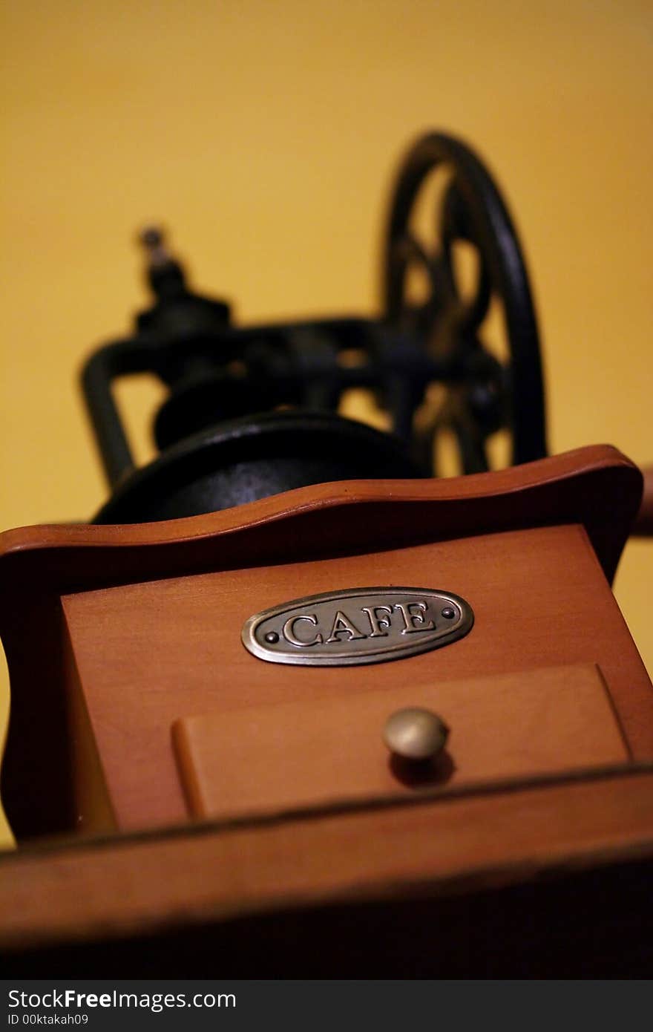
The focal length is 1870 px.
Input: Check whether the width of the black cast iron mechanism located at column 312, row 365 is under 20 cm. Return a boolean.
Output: true
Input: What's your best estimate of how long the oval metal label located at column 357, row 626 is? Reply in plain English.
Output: Around 4.3 cm long.
